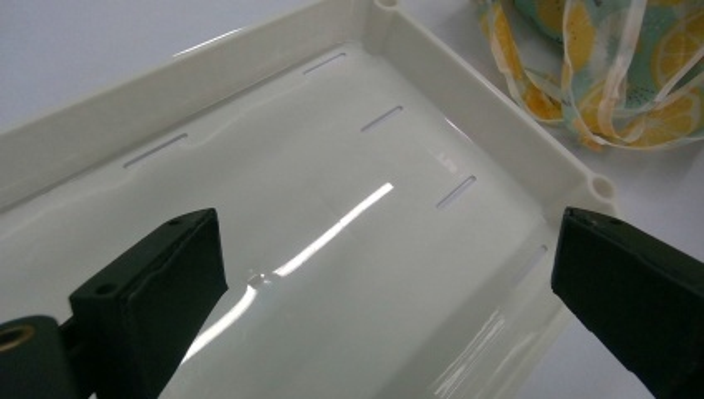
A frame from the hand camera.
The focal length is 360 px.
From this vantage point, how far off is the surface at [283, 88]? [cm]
approximately 22.2 cm
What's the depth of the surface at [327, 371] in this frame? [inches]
approximately 6.3 in
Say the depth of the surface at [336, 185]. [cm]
approximately 20.1 cm
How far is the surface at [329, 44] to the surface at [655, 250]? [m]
approximately 0.217 m
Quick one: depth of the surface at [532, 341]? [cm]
approximately 17.0 cm
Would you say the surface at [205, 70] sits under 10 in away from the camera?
yes
